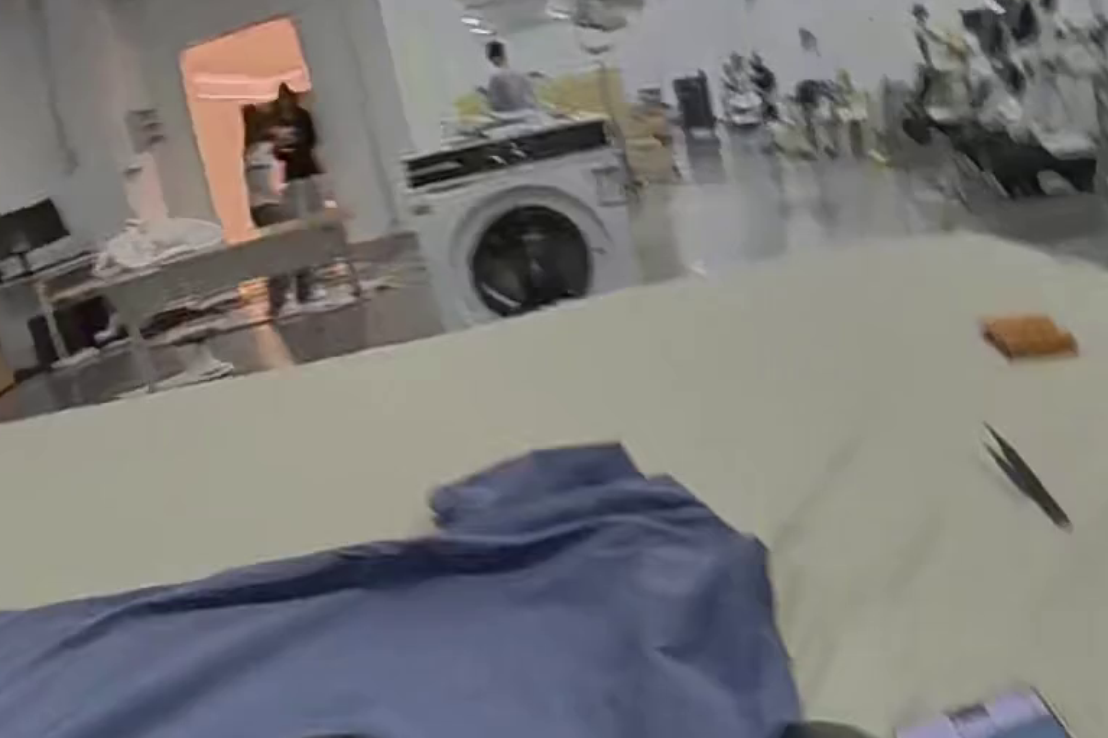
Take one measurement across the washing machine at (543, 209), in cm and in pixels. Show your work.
True span ≈ 59.4 cm
Edge pixels: (420, 242), (625, 188)
Span in the image = sqrt((625 - 420)^2 + (242 - 188)^2) = 212 px
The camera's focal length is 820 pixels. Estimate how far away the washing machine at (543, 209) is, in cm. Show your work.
Depth = focal length * true span / span in the image = 820 * 59.4 / 212 = 229.8 cm
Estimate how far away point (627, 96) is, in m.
7.83
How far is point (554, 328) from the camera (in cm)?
112.5
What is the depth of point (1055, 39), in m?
4.05
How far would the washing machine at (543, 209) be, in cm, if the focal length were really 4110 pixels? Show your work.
Depth = focal length * true span / span in the image = 4110 * 59.4 / 212 = 1151.6 cm
